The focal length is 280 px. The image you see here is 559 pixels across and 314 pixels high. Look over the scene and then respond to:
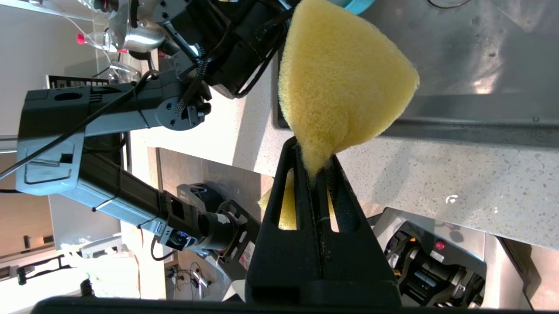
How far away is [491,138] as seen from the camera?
13.33 inches

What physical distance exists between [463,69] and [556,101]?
0.451ft

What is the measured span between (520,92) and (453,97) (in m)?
0.094

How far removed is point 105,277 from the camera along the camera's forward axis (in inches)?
58.92

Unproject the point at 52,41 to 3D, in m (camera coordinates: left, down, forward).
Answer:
(1.102, -0.569, 1.349)

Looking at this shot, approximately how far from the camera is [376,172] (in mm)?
411

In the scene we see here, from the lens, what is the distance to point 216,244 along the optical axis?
0.658 meters

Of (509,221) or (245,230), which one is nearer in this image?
(509,221)

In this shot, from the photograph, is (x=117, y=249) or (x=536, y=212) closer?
(x=536, y=212)

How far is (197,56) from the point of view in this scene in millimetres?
328

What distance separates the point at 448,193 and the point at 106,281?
173.6 centimetres

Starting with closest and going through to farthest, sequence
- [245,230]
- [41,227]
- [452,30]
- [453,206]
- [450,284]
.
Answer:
[453,206] < [452,30] < [245,230] < [450,284] < [41,227]

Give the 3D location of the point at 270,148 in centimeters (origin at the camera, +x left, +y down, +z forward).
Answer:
(2.0, -2.1, 58.8)

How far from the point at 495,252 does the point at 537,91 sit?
0.601 metres

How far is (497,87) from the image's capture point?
1.485 feet

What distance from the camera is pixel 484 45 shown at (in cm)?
46.0

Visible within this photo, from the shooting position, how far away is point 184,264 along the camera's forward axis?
3301 millimetres

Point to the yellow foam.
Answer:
(340, 83)
